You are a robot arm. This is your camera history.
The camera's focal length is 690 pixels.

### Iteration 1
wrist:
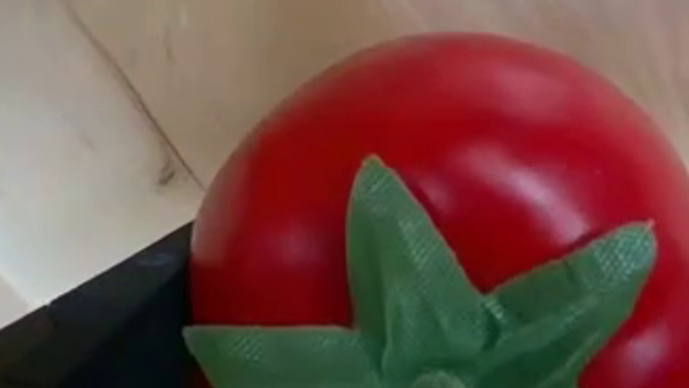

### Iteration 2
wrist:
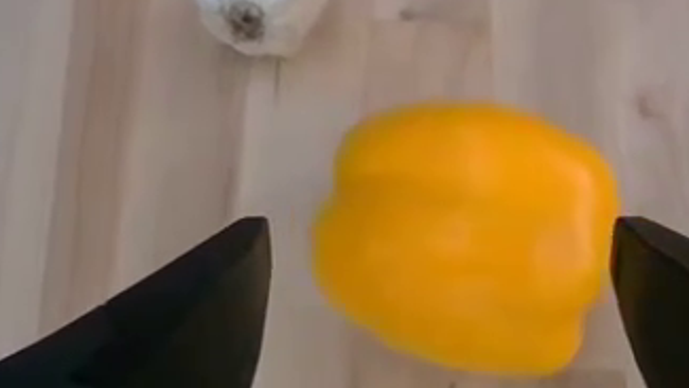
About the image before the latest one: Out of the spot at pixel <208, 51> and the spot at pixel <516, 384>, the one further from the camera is the spot at pixel <208, 51>.
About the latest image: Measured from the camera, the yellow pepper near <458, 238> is 17.0 centimeters away.
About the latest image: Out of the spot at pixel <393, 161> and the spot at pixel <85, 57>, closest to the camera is the spot at pixel <393, 161>.
